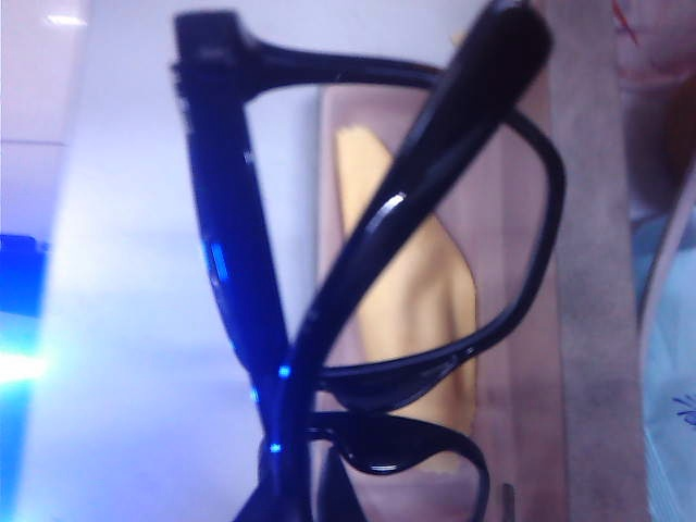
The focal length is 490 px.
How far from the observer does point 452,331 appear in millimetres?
177

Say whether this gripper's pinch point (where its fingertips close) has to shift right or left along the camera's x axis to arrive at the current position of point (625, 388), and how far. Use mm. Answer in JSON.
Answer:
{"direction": "right", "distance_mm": 65}

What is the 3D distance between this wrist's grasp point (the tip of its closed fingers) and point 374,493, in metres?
0.09

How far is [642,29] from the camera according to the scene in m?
0.17

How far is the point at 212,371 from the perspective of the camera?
0.571ft

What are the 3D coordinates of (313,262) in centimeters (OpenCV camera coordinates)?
(-1.5, 0.1, 18.4)

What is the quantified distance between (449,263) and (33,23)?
0.18 metres

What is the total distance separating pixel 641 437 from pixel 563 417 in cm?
1.6

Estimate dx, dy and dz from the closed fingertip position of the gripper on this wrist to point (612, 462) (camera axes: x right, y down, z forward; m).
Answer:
(0.061, 0.004, 0.005)

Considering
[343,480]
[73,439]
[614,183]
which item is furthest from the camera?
[73,439]

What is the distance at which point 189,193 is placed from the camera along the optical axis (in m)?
0.18

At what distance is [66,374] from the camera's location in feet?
0.55

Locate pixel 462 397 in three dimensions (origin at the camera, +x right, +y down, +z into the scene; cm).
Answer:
(3.8, 4.8, 17.3)

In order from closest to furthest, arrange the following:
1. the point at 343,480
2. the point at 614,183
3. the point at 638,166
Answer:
the point at 343,480
the point at 614,183
the point at 638,166

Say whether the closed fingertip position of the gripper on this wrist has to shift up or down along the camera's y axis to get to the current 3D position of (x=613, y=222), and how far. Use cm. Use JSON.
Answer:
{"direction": "up", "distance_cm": 4.5}

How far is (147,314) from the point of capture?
175 millimetres

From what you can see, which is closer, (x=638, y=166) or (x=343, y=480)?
(x=343, y=480)

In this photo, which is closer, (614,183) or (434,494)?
(614,183)

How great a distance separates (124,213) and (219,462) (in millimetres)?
94

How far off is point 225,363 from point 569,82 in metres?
0.14

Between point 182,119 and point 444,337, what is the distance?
12.6cm

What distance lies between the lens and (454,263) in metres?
0.18

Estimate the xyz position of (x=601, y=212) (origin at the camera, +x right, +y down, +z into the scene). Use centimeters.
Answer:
(5.4, -1.0, 10.9)

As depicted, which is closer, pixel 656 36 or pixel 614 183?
pixel 614 183

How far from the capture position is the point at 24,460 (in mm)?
164

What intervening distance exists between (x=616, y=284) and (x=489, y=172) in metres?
0.10

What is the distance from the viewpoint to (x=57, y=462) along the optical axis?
0.16 meters
